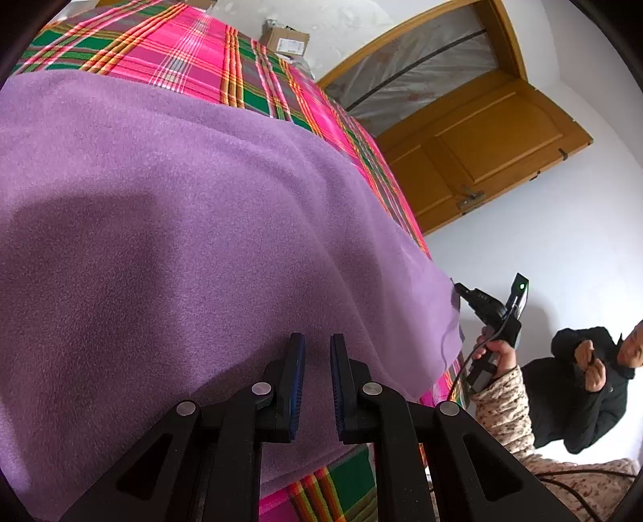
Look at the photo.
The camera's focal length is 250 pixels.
* **depth of the purple fleece garment near (181,241):** 3.5 inches.
* **straight-line distance the purple fleece garment near (181,241) to point (159,324):** 1.3 inches.
* **camera proximity point (473,286) vs point (122,203):** Point (122,203).
* **sensor-to-point (435,325) distance:** 10.6 inches.
* **point (439,92)/point (177,194) farther from lens:** Point (439,92).
